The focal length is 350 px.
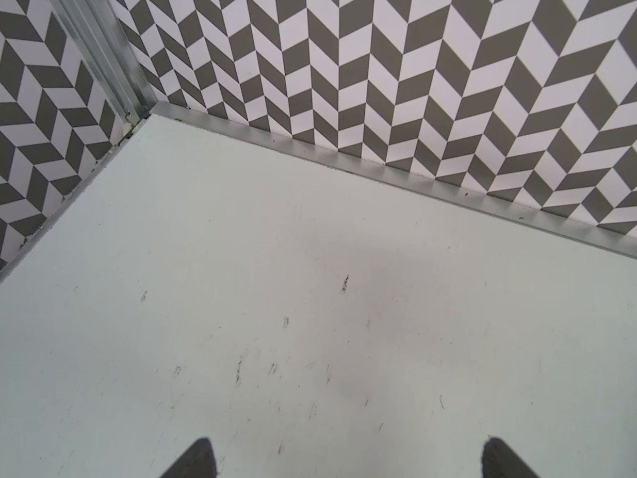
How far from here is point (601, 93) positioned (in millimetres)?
232

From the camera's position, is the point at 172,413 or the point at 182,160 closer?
the point at 172,413

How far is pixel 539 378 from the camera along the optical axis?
235 mm

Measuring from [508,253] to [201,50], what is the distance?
332mm

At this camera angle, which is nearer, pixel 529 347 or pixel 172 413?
pixel 172 413

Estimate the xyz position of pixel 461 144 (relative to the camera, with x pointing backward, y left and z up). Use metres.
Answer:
(-0.307, -0.128, 0.078)

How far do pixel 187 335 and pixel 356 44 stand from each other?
24.7cm

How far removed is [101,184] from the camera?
0.332 meters

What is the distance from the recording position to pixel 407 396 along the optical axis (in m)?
0.230

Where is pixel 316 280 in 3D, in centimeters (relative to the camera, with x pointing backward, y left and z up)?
(-27.7, 0.0, -3.1)

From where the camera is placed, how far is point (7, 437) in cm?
22.3

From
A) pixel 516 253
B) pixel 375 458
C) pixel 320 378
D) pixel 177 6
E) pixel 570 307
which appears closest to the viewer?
pixel 375 458

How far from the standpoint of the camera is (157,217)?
311 mm

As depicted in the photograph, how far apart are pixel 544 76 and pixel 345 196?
17.2 cm

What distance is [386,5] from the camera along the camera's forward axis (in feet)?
0.819

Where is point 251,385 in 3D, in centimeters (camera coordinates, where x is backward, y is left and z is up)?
(-23.4, 4.4, -9.3)

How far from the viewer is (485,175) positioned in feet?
1.040

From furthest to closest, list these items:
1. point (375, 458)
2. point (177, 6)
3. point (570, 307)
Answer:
point (177, 6) → point (570, 307) → point (375, 458)

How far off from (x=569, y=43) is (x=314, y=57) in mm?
185

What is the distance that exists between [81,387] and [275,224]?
0.579ft

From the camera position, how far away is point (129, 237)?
0.301 meters

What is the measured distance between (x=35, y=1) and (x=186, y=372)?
12.59 inches
